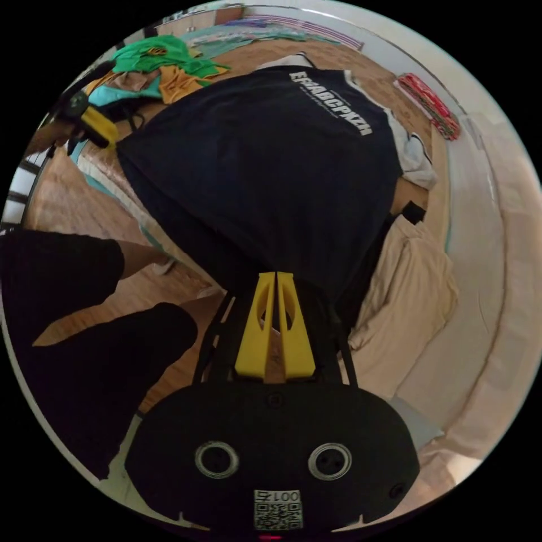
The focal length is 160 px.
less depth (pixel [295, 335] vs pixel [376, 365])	pixel [295, 335]
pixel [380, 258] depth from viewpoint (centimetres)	29.0
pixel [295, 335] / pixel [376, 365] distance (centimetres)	31.2
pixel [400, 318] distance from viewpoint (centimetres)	26.3
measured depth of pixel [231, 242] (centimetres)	25.6
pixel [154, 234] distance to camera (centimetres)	24.6
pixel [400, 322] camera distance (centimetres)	26.4
